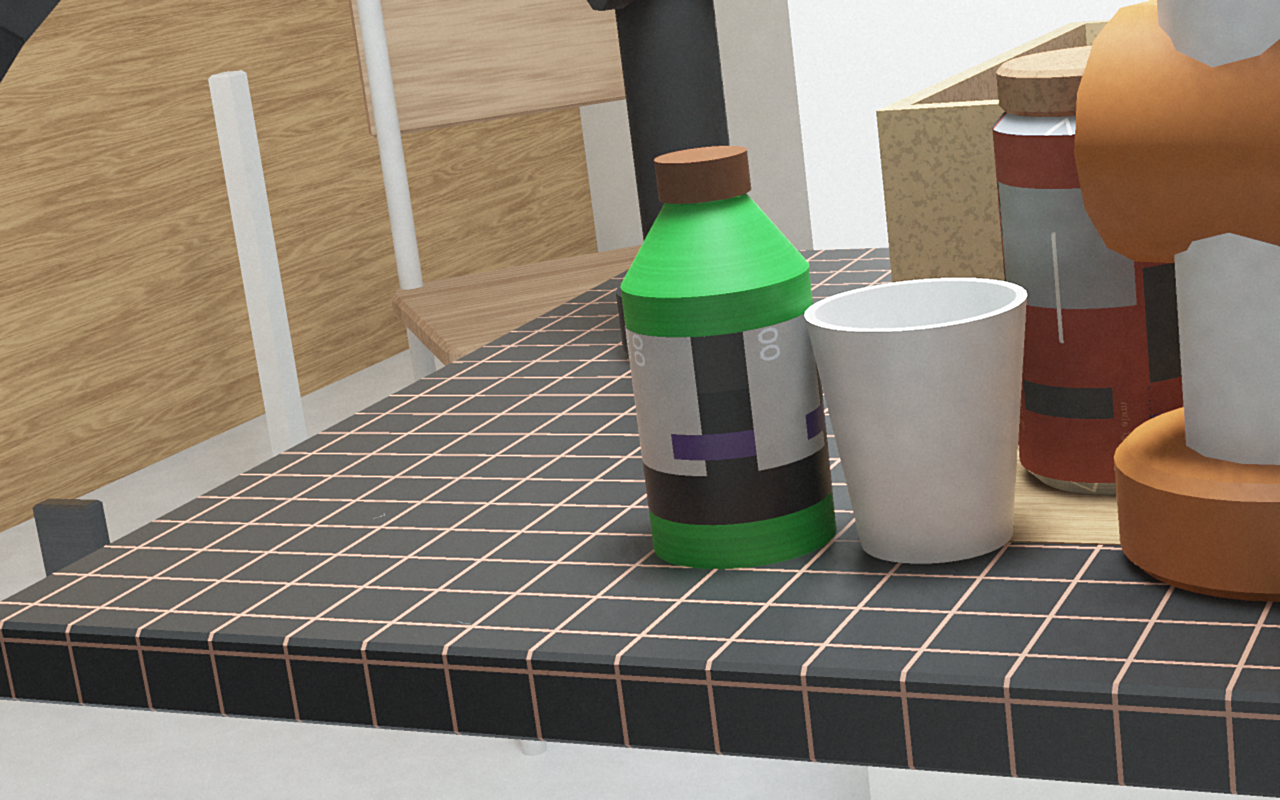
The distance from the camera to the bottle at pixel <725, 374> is 679 mm.
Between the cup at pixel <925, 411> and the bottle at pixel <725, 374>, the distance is 65 mm.
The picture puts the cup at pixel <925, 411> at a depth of 656 mm.
